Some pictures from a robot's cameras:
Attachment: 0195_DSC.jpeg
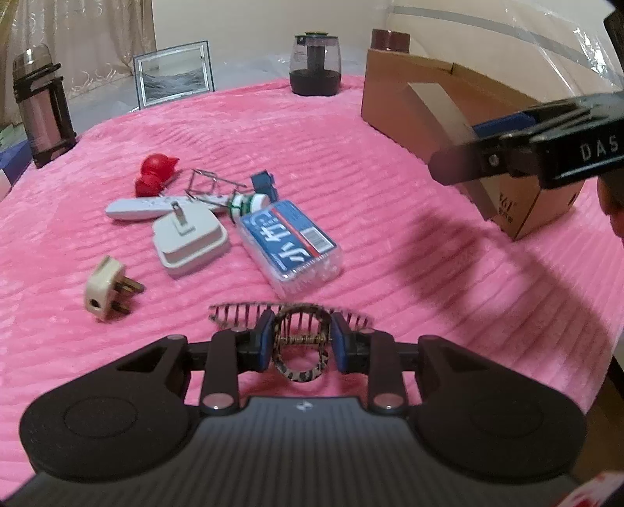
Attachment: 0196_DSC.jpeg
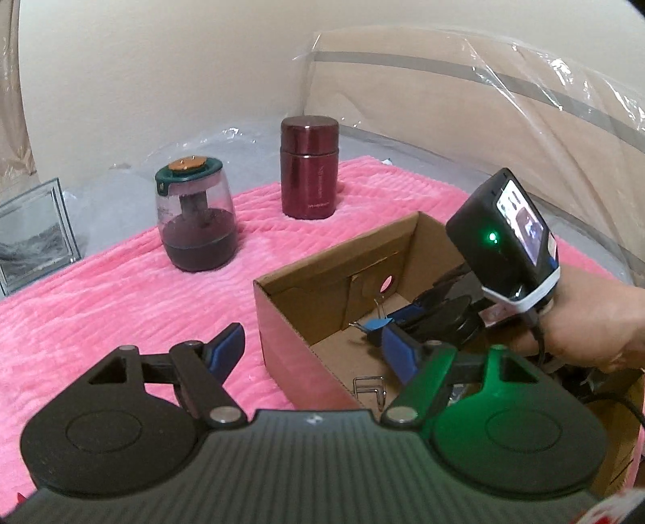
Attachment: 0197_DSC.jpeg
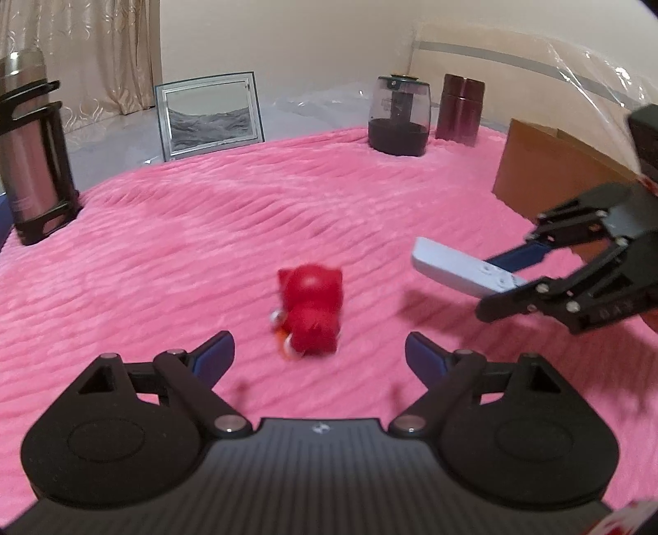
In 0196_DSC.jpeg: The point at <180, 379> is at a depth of 3.0 inches.
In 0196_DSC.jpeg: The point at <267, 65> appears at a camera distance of 43.2 inches.
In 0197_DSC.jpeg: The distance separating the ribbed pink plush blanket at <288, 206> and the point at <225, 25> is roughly 39.1 inches.
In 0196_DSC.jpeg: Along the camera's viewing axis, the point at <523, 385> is 2.4 inches out.
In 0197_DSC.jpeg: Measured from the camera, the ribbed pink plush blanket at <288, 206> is 13.1 inches away.
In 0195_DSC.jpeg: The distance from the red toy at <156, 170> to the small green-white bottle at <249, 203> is 5.9 inches.
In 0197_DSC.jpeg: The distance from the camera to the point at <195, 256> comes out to 10.9 inches.
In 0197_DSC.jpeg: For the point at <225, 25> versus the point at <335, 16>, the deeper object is the point at <335, 16>.
